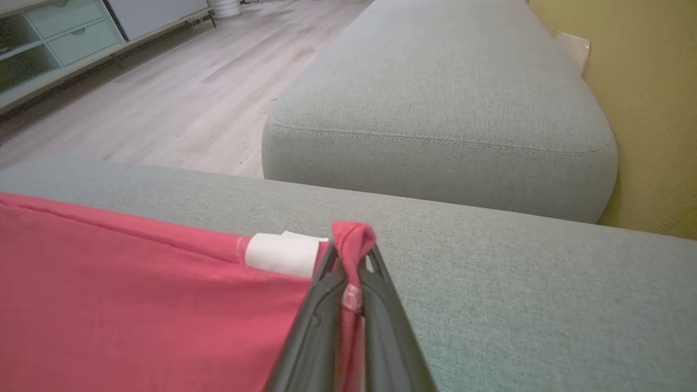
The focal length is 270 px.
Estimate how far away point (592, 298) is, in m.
0.168
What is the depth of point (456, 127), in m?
0.372
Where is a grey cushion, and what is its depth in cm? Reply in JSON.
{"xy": [441, 110], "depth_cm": 38.6}
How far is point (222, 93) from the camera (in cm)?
137.7
